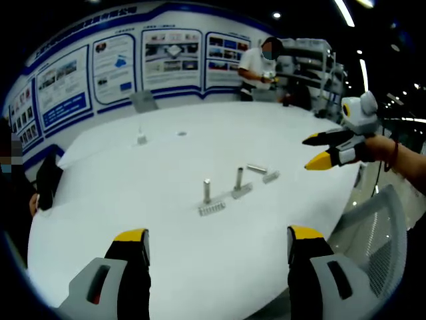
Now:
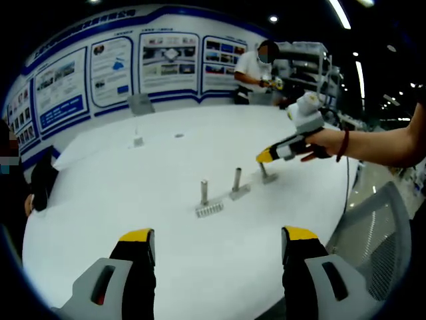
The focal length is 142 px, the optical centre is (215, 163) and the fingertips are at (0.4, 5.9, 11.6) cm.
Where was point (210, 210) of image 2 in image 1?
[213, 209]
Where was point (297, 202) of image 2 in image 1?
[298, 201]
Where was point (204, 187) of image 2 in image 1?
[207, 186]
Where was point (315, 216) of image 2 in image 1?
[316, 215]
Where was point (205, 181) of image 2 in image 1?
[208, 180]
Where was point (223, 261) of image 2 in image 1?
[224, 259]
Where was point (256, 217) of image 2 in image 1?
[258, 216]
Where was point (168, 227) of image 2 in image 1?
[169, 226]
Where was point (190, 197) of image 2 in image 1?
[191, 195]
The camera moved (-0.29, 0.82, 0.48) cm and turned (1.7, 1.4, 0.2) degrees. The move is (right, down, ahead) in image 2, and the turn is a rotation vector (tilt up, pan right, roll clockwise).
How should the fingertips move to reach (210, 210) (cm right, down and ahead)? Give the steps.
Match in image 1: (213, 209)
Lens distortion: small
Without the rotation = (213, 209) rotated by (-1.7, -1.4, -0.2) degrees = (210, 214)
Parallax in y = 214 - 210 = 4 px, too small to triangulate
Depth by eye ≈ 26.2 cm
Right of the camera ≈ -1.0 cm
Down from the camera ≈ 9.1 cm
Offset = (right, down, depth) - fingertips = (-1.0, 9.1, 26.2) - (0.4, 5.9, 11.6) = (-1.4, 3.2, 14.6) cm
Between the fingers? no
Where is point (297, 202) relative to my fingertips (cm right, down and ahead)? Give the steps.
Match in image 1: (298, 201)
Lens distortion: too large to triangulate
Depth by eye ≈ 28.0 cm
Right of the camera ≈ 19.0 cm
Down from the camera ≈ 9.0 cm
Offset = (right, down, depth) - fingertips = (19.0, 9.0, 28.0) - (0.4, 5.9, 11.6) = (18.6, 3.1, 16.4) cm
Between the fingers? no
